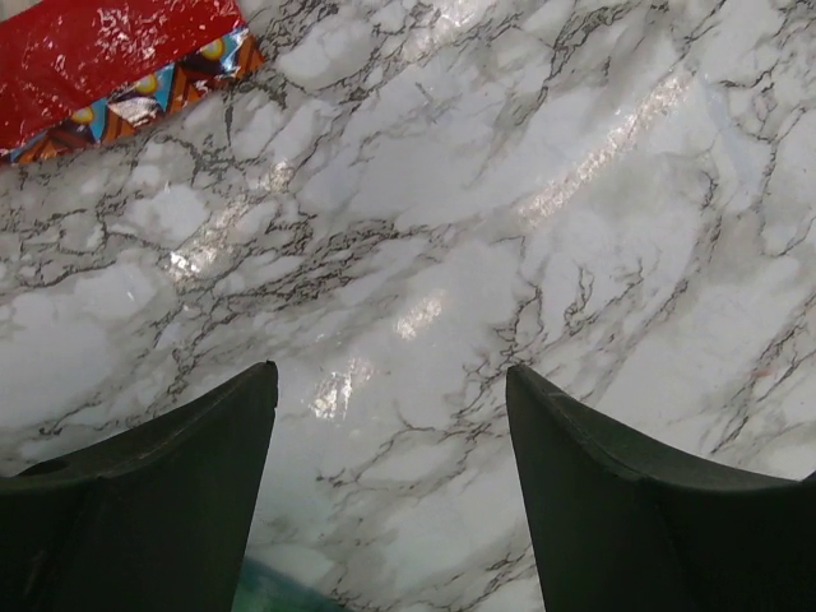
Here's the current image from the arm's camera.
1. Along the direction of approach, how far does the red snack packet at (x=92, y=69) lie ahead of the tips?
99 mm
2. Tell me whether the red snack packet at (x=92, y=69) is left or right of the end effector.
Left
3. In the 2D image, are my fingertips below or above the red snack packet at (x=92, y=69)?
Below
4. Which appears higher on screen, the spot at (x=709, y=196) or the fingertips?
The spot at (x=709, y=196)
